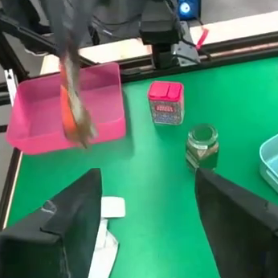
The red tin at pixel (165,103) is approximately 7 centimetres in width.
